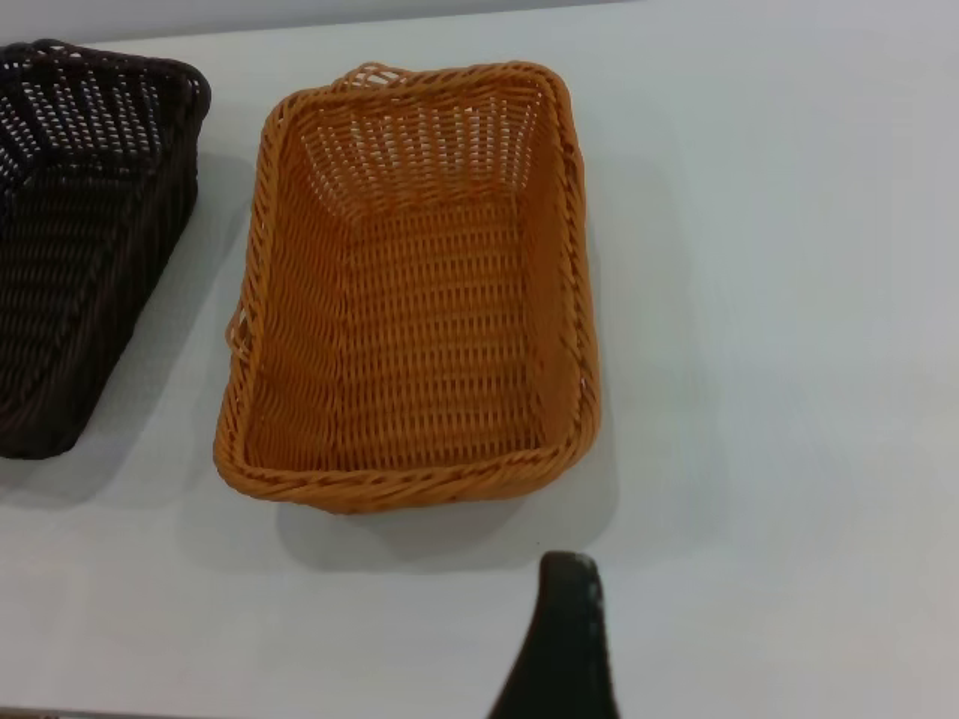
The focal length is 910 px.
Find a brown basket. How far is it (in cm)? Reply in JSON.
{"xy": [411, 300], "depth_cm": 56.9}
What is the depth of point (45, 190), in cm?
66.7
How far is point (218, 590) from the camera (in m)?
0.502
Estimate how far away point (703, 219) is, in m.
0.583
